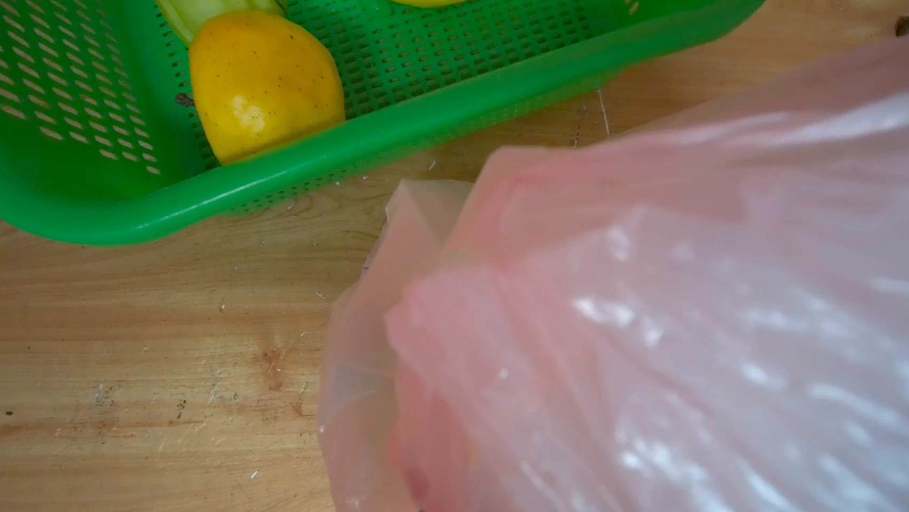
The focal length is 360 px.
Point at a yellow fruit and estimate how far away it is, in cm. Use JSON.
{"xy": [268, 93], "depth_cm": 16.2}
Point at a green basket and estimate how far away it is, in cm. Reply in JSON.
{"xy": [66, 137], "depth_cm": 16.7}
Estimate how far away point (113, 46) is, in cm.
20.9
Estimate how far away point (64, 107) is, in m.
0.172
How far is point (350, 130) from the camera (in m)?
0.141
